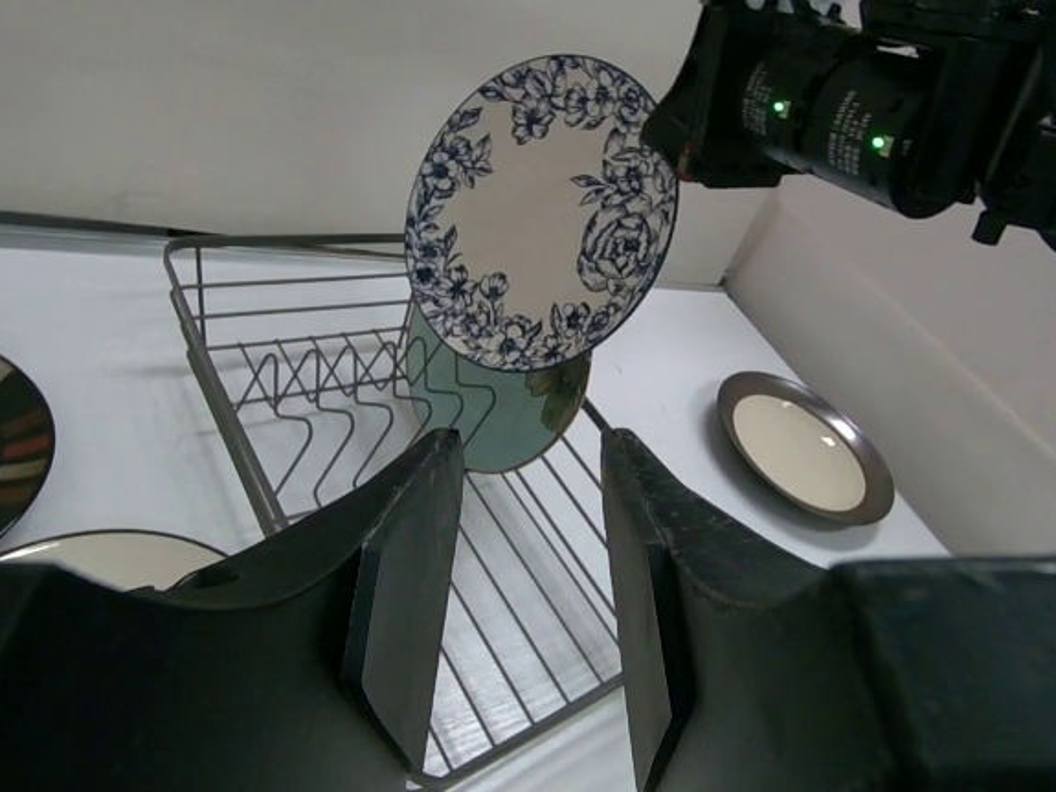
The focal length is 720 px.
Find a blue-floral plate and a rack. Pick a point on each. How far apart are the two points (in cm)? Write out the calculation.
Blue-floral plate: pixel (540, 208), depth ≈ 49.0 cm
Rack: pixel (291, 322), depth ≈ 65.1 cm
Difference in the image plane ≈ 24.0 cm
Depth difference = 65.1 - 49.0 = 16.1 cm
Straight-line distance = √(difference in the image plane² + depth difference²) = √(24.0² + 16.1²) = 28.9 cm
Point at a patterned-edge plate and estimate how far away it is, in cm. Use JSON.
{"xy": [10, 438], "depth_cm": 44.6}
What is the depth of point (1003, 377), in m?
0.801
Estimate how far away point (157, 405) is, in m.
0.525
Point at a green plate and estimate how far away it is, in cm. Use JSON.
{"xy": [511, 416], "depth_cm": 55.8}
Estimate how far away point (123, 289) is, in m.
0.599
